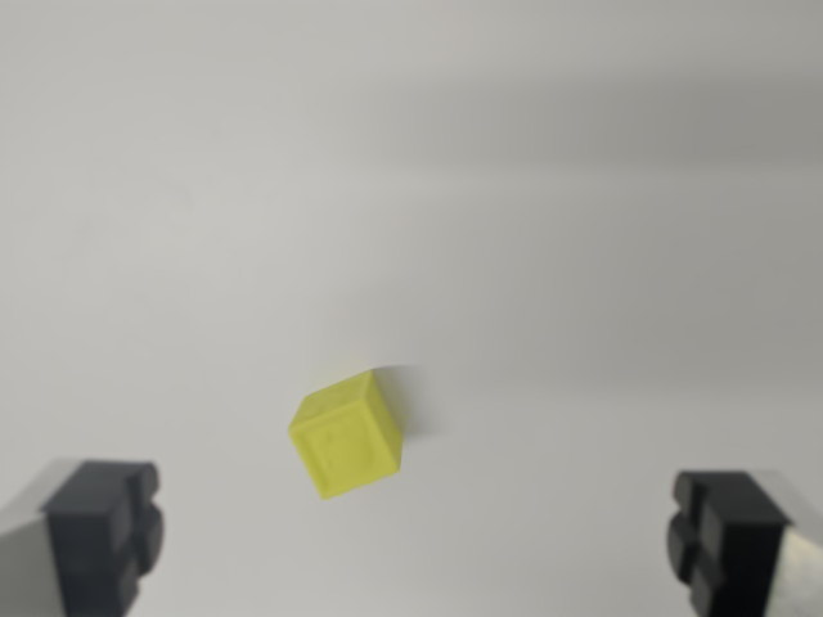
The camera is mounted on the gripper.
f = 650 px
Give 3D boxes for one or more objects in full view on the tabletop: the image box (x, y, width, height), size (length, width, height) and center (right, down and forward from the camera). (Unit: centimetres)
yellow cube: [289, 371, 113, 128], [5.9, 5.9, 5.3], [-4.1, 8.0, 43.8] cm

